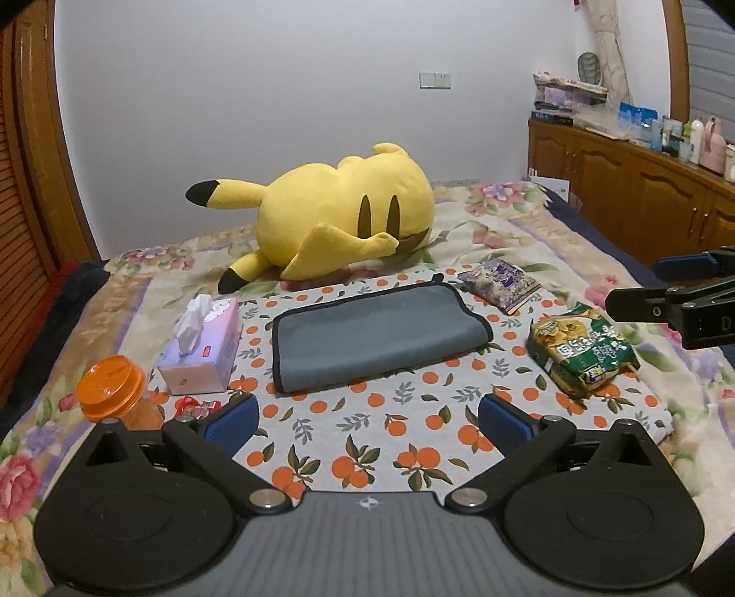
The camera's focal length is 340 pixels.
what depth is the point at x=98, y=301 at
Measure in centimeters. 62.0 centimeters
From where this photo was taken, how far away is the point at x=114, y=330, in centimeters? 55.6 centimeters
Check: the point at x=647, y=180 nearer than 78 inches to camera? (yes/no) Yes
